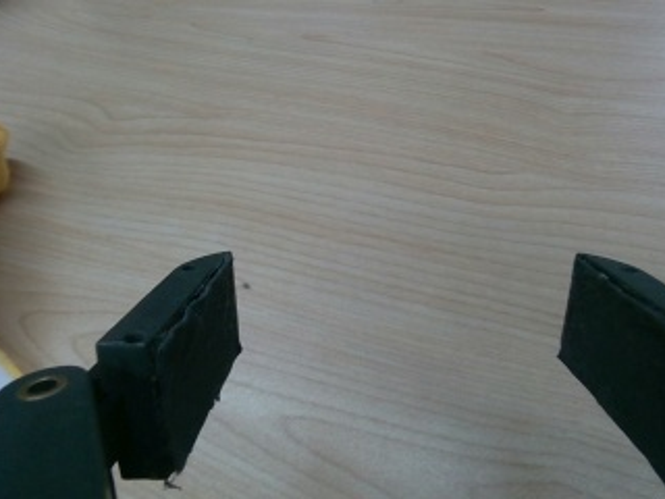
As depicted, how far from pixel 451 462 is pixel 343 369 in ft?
0.142

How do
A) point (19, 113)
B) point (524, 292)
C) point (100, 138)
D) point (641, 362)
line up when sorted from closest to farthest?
point (641, 362), point (524, 292), point (100, 138), point (19, 113)

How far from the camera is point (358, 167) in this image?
207 mm

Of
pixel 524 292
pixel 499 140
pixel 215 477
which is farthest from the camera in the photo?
pixel 499 140

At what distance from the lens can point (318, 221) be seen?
0.191 meters

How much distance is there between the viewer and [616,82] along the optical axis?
0.714ft

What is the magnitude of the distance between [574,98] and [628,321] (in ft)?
0.589

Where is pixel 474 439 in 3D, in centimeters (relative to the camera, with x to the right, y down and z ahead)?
(4.2, 5.5, 12.8)

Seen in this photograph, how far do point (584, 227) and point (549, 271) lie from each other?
0.086ft

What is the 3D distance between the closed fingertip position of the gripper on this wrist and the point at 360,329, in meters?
0.050

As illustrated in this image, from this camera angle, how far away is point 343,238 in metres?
0.183

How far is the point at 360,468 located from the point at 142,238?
0.134m

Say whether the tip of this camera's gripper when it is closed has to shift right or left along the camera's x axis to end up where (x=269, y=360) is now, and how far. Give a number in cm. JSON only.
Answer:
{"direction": "left", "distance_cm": 3.7}

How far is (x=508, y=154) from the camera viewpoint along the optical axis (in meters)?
0.197

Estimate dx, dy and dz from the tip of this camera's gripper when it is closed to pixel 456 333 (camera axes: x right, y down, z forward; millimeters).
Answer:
(26, 22, 38)

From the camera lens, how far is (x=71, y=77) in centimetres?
30.3

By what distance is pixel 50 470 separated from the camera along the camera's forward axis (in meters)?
0.049

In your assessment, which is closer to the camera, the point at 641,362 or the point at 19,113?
the point at 641,362

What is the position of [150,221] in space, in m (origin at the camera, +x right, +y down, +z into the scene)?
(-0.081, -0.013, 0.207)

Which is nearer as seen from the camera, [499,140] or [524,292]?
[524,292]

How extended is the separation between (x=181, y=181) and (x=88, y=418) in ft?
0.580

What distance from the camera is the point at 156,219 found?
0.678 ft

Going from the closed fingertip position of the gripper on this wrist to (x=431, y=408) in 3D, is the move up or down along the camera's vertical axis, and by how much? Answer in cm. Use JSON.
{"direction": "down", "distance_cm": 4.2}

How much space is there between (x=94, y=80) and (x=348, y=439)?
0.911 feet

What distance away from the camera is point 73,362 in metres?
0.166

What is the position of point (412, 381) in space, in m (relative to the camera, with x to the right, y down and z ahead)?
(0.026, 0.042, 0.142)

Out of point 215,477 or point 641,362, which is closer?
point 641,362
